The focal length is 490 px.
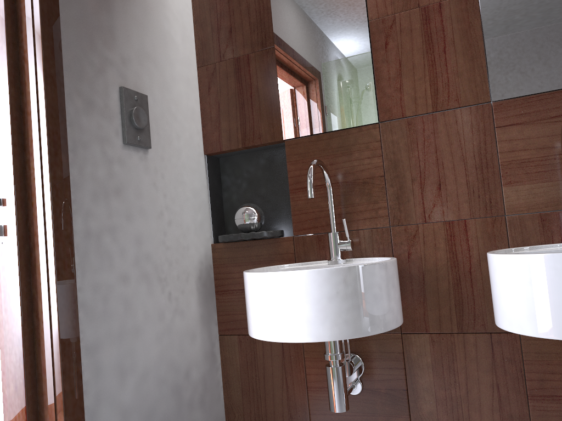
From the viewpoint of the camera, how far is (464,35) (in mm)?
1385

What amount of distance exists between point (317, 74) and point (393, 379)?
0.97 metres

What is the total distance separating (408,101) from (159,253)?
86cm

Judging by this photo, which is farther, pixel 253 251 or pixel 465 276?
pixel 253 251

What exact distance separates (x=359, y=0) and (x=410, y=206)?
2.16 feet

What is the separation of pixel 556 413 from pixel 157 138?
135 cm

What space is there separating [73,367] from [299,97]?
1.02 metres

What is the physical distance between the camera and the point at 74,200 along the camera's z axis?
3.85 feet

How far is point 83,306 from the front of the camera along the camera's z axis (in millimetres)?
1163

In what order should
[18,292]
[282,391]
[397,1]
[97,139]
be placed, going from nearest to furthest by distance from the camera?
[18,292], [97,139], [397,1], [282,391]

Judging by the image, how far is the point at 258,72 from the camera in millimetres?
1651

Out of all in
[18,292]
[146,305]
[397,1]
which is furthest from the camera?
[397,1]

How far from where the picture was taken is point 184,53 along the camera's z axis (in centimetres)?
169

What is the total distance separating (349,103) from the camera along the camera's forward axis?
4.96 feet

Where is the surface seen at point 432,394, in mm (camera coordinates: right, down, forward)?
(434, 529, 1398)

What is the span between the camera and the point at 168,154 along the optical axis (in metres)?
1.54

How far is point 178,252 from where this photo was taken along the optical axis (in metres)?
1.53

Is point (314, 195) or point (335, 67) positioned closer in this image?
point (314, 195)

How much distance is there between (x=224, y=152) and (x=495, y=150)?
882 millimetres

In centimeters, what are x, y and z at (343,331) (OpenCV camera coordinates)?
(14, 28, 111)

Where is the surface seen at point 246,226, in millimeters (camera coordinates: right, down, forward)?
(-114, 51, 1596)

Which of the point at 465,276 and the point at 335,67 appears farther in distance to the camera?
the point at 335,67

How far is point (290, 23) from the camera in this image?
5.26ft
